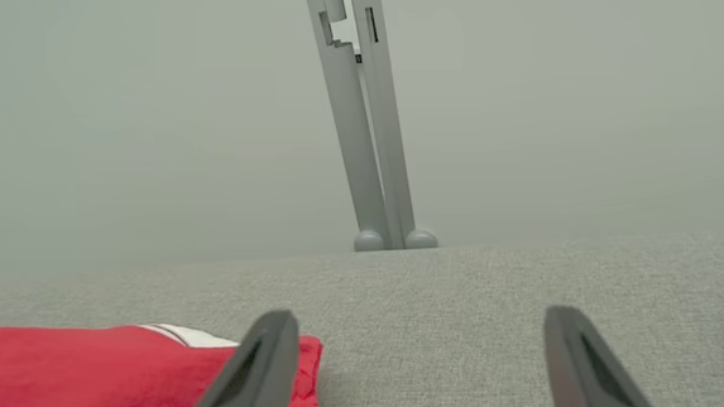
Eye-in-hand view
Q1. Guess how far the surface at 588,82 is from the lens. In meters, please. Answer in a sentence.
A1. The camera is separated from the surface at 588,82 by 0.650 meters.

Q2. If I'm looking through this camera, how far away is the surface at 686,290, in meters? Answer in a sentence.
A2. The camera sees the surface at 686,290 at a depth of 0.349 meters.

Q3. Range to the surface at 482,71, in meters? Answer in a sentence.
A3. In camera coordinates, the surface at 482,71 has a depth of 0.673 meters.

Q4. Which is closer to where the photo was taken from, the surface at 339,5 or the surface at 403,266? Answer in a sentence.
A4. Weighing the surface at 339,5 against the surface at 403,266 for camera distance, the nearer is the surface at 403,266.

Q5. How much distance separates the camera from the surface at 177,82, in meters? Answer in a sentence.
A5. The z-distance from the camera to the surface at 177,82 is 0.772 meters.

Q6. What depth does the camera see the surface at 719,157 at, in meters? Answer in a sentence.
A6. Judging by eye, the surface at 719,157 is 0.647 meters from the camera.

